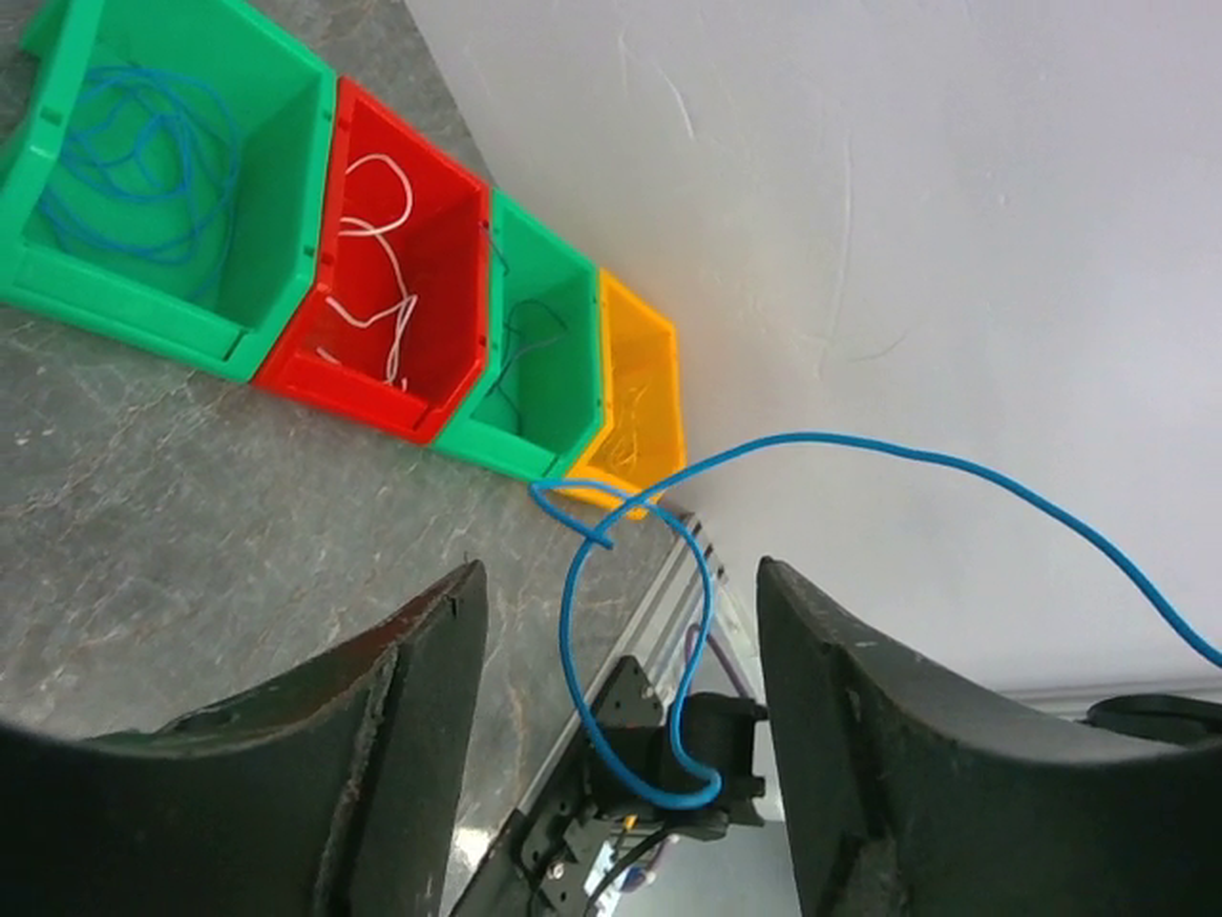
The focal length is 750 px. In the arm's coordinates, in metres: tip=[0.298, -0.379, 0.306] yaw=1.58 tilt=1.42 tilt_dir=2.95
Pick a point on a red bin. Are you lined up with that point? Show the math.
Red bin: at (350, 325)
Where the gripper would land, going straight down: (42, 695)
Error right in the image ~ 0.100 m
Error up in the image ~ 0.241 m
Image right, in the arm's axes = (cos(yaw), sin(yaw)) = (cos(1.58), sin(1.58)) = (-0.009, 1.000)
Image up, in the arm's axes = (-sin(yaw), cos(yaw)) = (-1.000, -0.009)
Move = error right * image right + error up * image up = 0.100 * (-0.009, 1.000) + 0.241 * (-1.000, -0.009) = (-0.242, 0.098) m
Target = tip + move = (0.298, -0.379) + (-0.242, 0.098) = (0.056, -0.281) m
Distance to move = sqrt((-0.242)**2 + 0.098**2) = 0.261 m
Lined up (within 0.02 m)? 0.261 >= 0.02, so no
